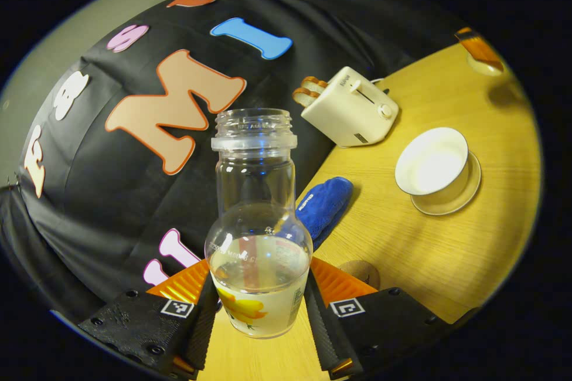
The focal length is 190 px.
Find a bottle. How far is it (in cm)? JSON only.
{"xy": [258, 242], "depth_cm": 7.9}
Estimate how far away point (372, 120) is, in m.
0.276
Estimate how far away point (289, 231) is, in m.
0.083
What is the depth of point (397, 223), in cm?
16.4
